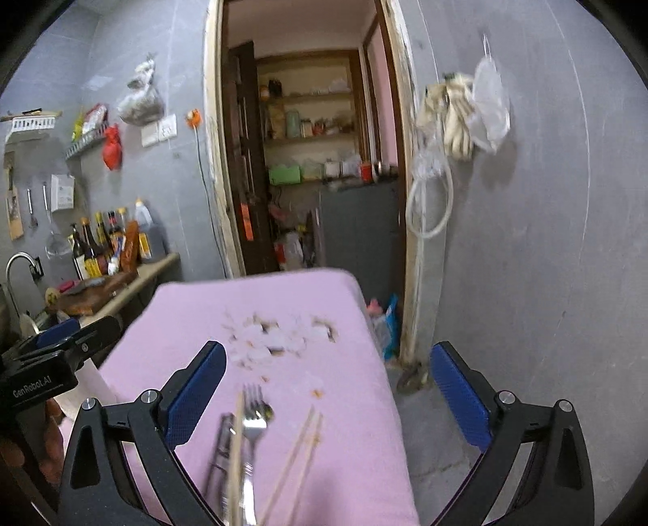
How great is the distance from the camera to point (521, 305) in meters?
0.480

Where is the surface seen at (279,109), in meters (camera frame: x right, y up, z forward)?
(-0.394, 1.390, 1.764)

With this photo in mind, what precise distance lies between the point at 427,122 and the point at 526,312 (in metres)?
0.636

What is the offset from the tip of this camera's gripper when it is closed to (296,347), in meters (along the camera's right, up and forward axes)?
(-0.045, -0.074, 0.228)

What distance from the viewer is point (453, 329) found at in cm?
87.3

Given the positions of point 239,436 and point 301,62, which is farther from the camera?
point 301,62

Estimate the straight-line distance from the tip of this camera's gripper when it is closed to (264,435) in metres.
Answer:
0.174

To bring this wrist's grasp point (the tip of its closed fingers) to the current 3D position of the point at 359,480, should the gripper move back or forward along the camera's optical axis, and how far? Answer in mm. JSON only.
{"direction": "forward", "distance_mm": 34}

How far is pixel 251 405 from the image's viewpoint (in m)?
0.255

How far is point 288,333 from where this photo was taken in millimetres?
390

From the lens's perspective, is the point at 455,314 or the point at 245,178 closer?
the point at 455,314

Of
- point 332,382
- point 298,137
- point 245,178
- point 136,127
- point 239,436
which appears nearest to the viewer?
point 239,436

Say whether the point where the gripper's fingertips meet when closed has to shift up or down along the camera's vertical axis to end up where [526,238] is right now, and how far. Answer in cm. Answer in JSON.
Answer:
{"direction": "up", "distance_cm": 11.8}

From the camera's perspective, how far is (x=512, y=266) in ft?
1.677

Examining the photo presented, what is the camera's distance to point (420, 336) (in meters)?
1.084

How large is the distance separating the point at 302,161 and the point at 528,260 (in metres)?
1.942

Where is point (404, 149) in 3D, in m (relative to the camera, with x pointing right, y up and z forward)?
(0.295, 0.464, 0.820)

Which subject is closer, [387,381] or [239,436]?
[239,436]

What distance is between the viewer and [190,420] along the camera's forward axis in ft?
0.220

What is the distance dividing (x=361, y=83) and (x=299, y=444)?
225.0cm

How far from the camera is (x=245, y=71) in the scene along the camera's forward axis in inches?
48.15

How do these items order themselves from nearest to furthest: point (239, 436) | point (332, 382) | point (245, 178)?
point (239, 436), point (332, 382), point (245, 178)

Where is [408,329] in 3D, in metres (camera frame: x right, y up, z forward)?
(0.388, -0.266, 1.102)

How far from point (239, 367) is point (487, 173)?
745 millimetres

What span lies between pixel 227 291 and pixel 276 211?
1.460 metres

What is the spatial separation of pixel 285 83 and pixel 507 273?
7.200 feet

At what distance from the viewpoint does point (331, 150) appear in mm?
1986
